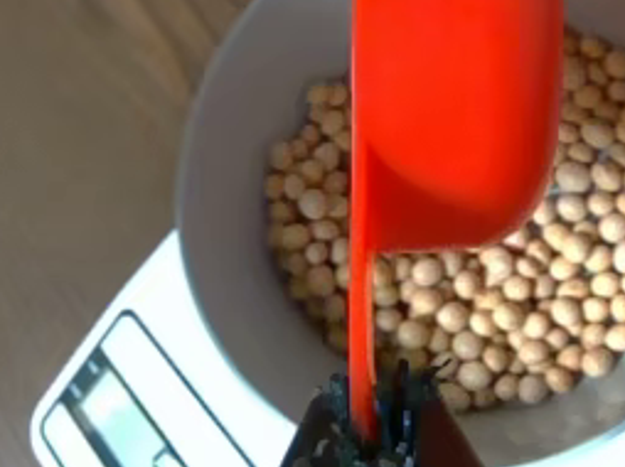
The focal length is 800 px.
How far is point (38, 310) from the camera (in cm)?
29.1
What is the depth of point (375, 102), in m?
0.107
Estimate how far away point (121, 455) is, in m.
0.244
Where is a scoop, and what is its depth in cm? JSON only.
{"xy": [456, 15], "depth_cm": 10.9}
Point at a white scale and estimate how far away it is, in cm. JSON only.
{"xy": [161, 441], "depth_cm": 23.8}
